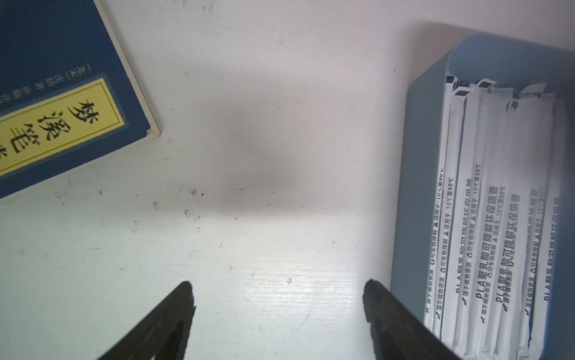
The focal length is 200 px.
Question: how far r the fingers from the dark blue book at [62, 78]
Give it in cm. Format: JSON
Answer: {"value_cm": 17.9}

